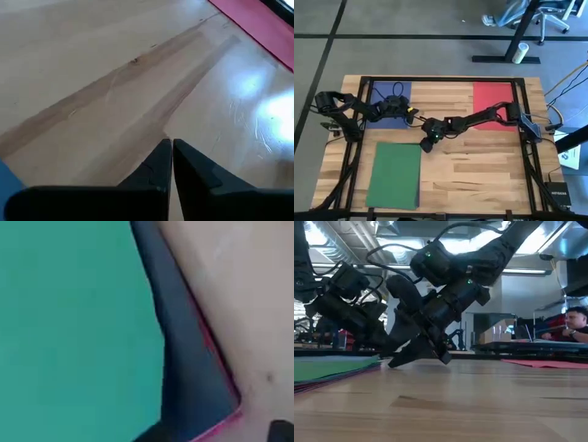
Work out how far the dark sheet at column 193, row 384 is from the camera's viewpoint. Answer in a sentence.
In camera coordinates, the dark sheet at column 193, row 384 has a depth of 12.9 cm.
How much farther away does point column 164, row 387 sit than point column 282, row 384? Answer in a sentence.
The camera's distance to point column 164, row 387 is greater than its distance to point column 282, row 384 by 2.7 cm.
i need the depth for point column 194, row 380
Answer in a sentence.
From the lens, point column 194, row 380 is about 12.9 cm away.
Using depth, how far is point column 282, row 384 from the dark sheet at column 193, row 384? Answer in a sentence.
The real-world distance between point column 282, row 384 and the dark sheet at column 193, row 384 is approximately 3.0 cm.
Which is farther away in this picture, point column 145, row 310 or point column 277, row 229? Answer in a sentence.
In terms of distance to the camera, between point column 145, row 310 and point column 277, row 229 the larger belongs to point column 145, row 310.
